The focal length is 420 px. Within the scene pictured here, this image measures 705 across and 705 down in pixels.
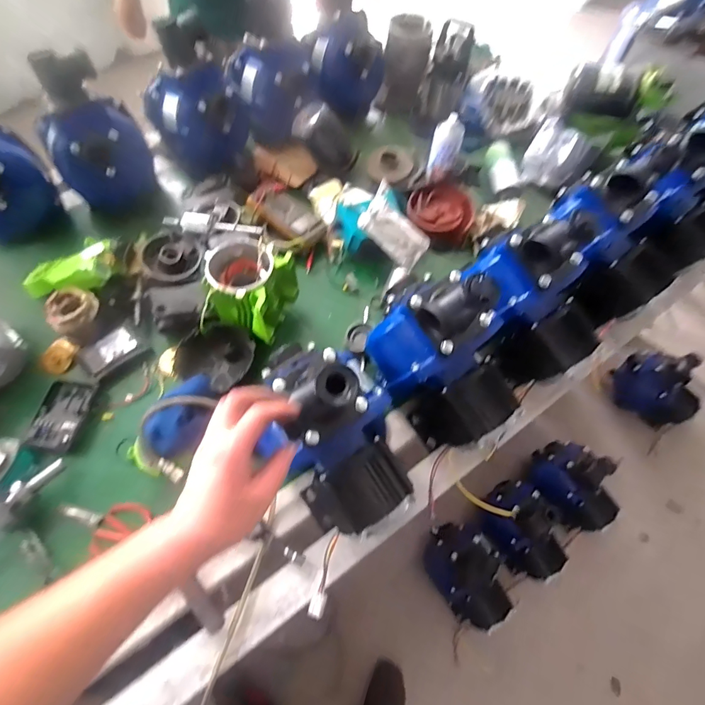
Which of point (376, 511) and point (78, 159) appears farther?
point (78, 159)

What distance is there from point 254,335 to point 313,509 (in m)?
0.334

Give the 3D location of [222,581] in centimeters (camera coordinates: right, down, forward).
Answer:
(-20.0, 35.2, 64.0)

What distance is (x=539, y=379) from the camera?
2.476 feet

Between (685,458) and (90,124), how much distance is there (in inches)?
78.12

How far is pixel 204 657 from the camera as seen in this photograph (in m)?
0.610

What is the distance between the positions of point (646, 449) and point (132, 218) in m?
1.812

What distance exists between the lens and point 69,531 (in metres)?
0.677

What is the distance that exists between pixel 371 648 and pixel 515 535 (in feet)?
1.732

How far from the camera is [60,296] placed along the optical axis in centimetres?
78.0

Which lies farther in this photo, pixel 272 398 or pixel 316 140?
pixel 316 140

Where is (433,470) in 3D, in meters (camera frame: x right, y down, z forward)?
(0.140, 0.204, 0.722)

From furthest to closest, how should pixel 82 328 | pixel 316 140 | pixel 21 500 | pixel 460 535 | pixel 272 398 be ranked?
pixel 460 535
pixel 316 140
pixel 82 328
pixel 21 500
pixel 272 398

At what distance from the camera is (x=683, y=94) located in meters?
1.327

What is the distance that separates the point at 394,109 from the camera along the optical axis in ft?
3.996

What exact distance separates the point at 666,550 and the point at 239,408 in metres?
1.697

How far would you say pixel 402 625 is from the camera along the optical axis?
121.2cm

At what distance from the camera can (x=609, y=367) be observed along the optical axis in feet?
5.208

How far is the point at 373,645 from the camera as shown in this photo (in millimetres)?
1201

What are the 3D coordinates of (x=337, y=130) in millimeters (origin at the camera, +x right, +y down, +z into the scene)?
(-35, -531, 997)

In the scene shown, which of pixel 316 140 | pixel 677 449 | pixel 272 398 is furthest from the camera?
pixel 677 449

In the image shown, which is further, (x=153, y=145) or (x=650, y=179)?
(x=153, y=145)

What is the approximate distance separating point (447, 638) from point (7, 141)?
5.285 ft
